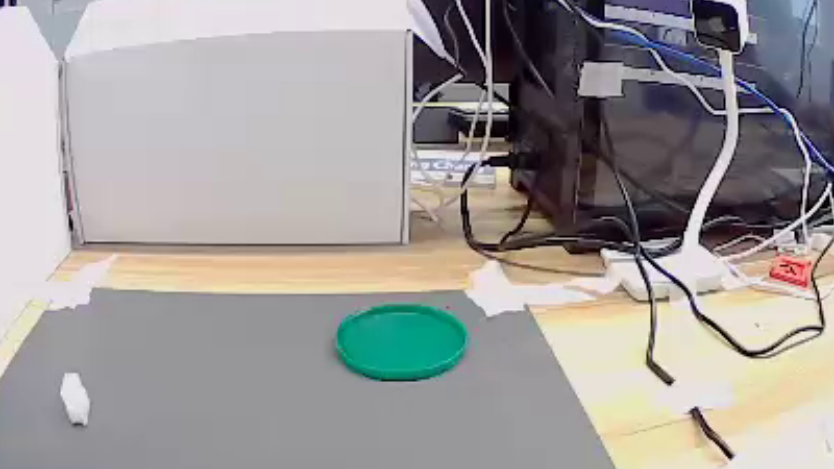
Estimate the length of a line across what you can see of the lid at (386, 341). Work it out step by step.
True size ~ 8.6 cm
Edges: (336, 341), (468, 341)
Size in pixels = 468 - 336 = 132 px
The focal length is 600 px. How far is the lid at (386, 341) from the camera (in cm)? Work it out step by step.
Depth = focal length * true size / size in pixels = 600 * 8.6 / 132 = 39.1 cm
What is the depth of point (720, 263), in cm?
45.9
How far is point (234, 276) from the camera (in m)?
0.473
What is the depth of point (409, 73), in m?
0.494
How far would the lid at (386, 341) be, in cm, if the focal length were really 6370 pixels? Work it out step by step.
Depth = focal length * true size / size in pixels = 6370 * 8.6 / 132 = 415.0 cm
